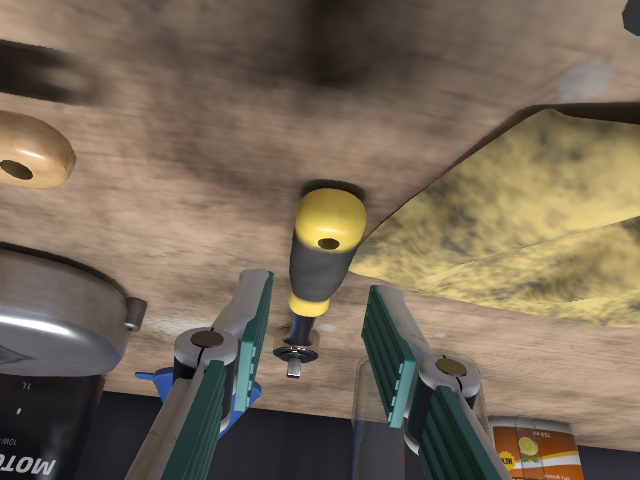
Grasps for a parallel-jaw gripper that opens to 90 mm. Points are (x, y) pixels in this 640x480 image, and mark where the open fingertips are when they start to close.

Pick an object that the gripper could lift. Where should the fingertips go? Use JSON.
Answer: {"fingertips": [[269, 245], [368, 258]]}

